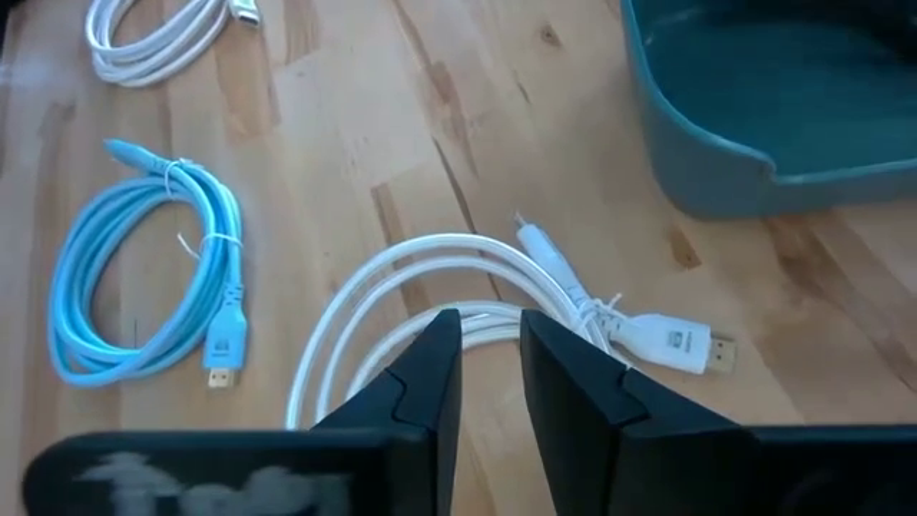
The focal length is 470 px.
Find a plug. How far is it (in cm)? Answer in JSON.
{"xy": [224, 346], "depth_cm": 24.3}
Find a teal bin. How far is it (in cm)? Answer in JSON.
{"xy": [775, 79], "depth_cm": 21.8}
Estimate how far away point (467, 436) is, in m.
0.201
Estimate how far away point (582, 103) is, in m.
0.245
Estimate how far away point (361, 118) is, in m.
0.286
